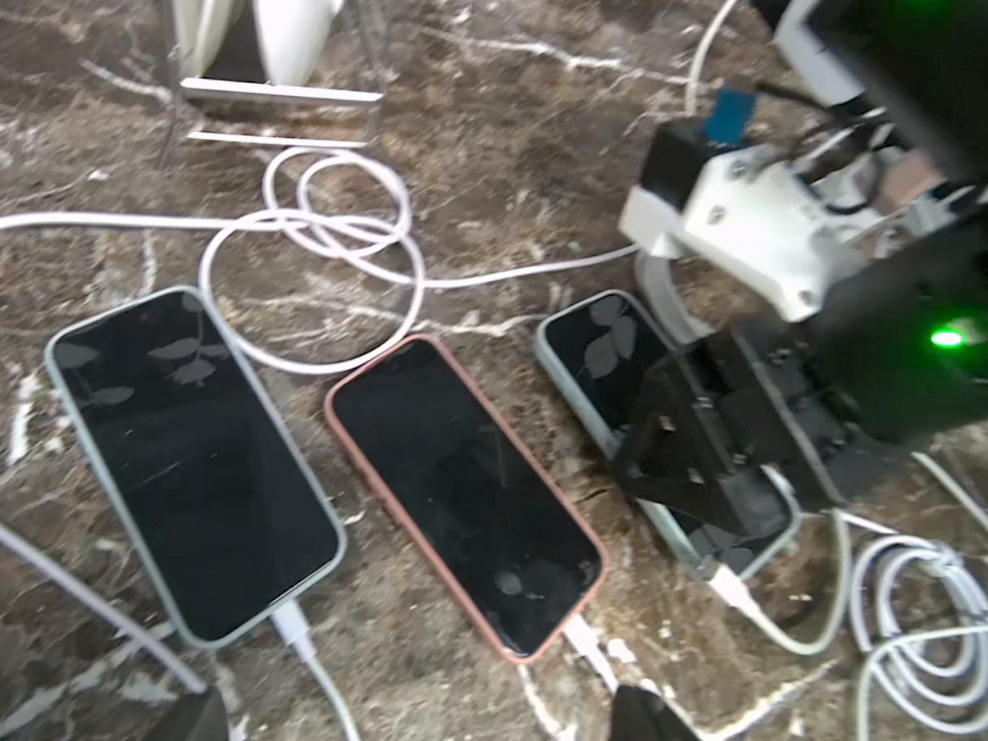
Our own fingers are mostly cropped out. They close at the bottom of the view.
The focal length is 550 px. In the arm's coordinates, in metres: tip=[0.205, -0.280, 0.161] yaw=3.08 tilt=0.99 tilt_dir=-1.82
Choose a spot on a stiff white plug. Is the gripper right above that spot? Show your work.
Stiff white plug: at (735, 588)
Where the gripper would land: (315, 716)
Offset right in the image ≈ 0.191 m
Offset up in the image ≈ 0.050 m
Image right, in the arm's axes = (cos(yaw), sin(yaw)) = (cos(3.08), sin(3.08)) = (-0.998, 0.062)
Image up, in the arm's axes = (-sin(yaw), cos(yaw)) = (-0.062, -0.998)
Move = offset right × image right + offset up × image up = 0.191 × (-0.998, 0.062) + 0.050 × (-0.062, -0.998) = (-0.194, -0.038) m
Target = tip + move = (0.205, -0.280) + (-0.194, -0.038) = (0.011, -0.318) m
Distance to move = √((-0.194)² + (-0.038)²) = 0.198 m
Lined up (within 0.02 m)? 0.198 ≥ 0.02, so no
